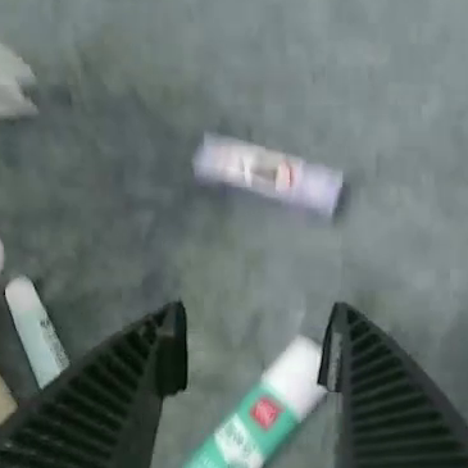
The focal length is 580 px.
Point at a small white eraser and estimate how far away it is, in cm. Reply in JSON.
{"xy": [267, 173], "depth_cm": 24.6}
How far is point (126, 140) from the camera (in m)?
0.29
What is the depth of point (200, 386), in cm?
21.9
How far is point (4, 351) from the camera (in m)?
0.23
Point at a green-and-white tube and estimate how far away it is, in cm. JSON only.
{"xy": [244, 441], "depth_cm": 20.5}
